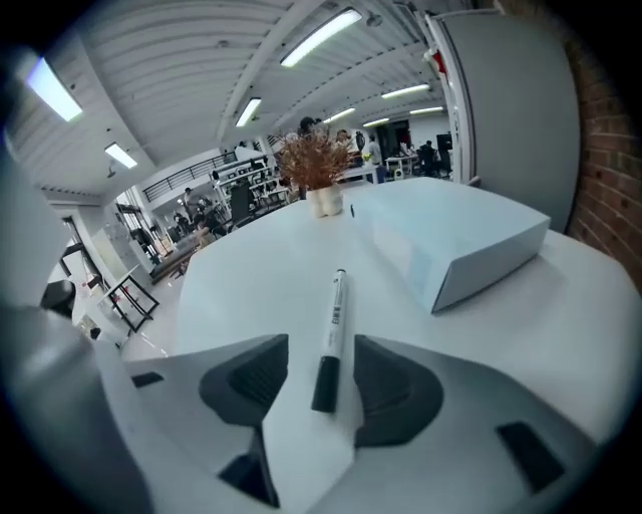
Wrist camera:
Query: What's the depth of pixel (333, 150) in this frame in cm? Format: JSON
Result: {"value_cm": 31.9}
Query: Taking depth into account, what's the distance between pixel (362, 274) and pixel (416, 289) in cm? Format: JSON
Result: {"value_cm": 7.2}
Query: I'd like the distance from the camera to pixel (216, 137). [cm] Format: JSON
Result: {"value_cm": 302.4}
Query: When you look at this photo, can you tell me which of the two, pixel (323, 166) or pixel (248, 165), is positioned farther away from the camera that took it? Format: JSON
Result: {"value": "pixel (248, 165)"}
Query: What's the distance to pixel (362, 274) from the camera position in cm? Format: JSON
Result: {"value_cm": 19.2}
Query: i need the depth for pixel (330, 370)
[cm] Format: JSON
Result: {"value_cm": 10.6}
